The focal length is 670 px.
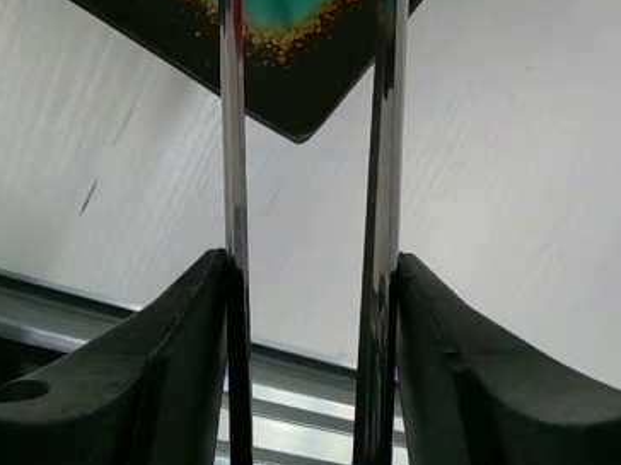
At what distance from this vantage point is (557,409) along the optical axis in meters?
0.064

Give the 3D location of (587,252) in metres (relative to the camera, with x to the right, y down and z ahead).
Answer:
(0.139, 0.010, 0.331)

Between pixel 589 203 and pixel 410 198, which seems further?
pixel 589 203

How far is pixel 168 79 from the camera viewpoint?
243 mm

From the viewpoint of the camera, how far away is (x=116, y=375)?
0.080 meters

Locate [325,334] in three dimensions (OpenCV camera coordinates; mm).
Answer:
(7, 48, 321)

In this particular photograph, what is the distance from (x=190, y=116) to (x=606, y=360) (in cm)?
27.0

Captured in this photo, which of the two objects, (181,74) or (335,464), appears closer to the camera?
(181,74)

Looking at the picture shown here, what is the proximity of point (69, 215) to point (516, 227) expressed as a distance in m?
0.199

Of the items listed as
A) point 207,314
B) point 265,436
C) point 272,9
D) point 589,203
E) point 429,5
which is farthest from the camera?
point 265,436

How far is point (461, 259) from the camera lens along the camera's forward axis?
1.036 feet

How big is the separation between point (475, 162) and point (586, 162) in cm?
5.7

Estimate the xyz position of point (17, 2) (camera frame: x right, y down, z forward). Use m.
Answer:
(-0.098, -0.077, 0.219)

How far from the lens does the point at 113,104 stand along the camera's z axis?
0.799 feet

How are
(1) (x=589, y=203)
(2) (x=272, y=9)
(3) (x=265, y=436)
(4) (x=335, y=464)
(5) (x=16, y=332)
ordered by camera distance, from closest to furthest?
(2) (x=272, y=9)
(5) (x=16, y=332)
(1) (x=589, y=203)
(3) (x=265, y=436)
(4) (x=335, y=464)

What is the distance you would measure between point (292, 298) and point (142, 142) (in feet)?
0.330

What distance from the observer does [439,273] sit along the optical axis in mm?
317

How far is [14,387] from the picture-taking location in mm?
75

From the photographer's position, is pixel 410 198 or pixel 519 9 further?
pixel 410 198

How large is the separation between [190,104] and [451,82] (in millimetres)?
105

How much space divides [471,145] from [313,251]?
0.083 metres

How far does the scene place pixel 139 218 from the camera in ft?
0.883

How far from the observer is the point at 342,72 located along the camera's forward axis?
0.774 ft
